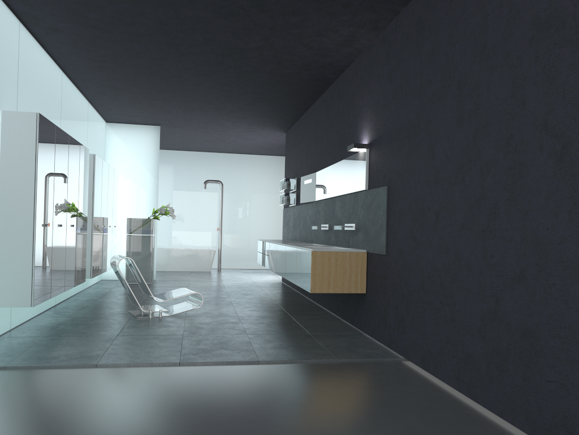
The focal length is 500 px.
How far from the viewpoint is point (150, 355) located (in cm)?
509

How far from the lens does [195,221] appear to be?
16169mm

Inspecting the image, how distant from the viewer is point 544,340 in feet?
10.4

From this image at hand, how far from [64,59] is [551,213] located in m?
7.12

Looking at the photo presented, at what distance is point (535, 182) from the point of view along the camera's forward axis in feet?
10.8

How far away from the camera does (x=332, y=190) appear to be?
26.5 ft

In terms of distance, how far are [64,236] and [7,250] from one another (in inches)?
51.4

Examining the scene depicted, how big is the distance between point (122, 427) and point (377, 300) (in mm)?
3536

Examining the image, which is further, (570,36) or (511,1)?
(511,1)

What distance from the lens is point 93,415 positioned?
3506 mm

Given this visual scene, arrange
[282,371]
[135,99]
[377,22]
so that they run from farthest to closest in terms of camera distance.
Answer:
[135,99], [377,22], [282,371]

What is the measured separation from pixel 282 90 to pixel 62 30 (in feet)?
12.2

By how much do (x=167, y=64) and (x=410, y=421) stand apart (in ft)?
20.6

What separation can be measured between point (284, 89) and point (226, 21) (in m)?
2.93

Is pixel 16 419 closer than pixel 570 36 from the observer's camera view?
No

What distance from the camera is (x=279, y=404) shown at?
12.6 feet

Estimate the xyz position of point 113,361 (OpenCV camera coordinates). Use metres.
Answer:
(-1.70, 1.28, 4.85)

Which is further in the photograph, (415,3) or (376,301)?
(376,301)

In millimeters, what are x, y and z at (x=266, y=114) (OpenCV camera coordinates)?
(-503, -2448, 10752)

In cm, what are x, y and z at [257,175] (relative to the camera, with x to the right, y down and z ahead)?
(-105, -175, 1655)

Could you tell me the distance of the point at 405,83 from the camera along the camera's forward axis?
5.43 metres

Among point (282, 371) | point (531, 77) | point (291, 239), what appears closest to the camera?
point (531, 77)

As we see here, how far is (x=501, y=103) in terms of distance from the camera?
3691 millimetres
